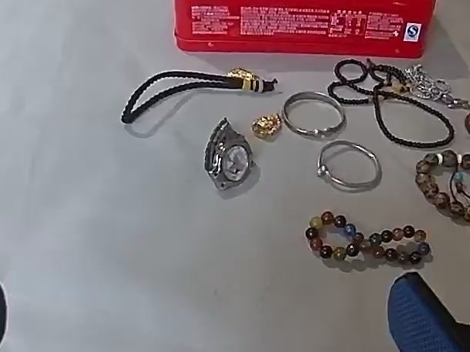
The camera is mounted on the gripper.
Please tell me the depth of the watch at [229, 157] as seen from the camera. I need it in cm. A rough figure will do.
It's roughly 33 cm from the lens.

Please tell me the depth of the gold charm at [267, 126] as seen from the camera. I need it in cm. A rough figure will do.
It's roughly 35 cm from the lens.

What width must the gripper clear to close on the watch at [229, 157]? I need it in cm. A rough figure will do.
It measures about 4 cm.

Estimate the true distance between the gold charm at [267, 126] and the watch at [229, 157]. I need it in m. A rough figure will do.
Straight line: 0.04 m.

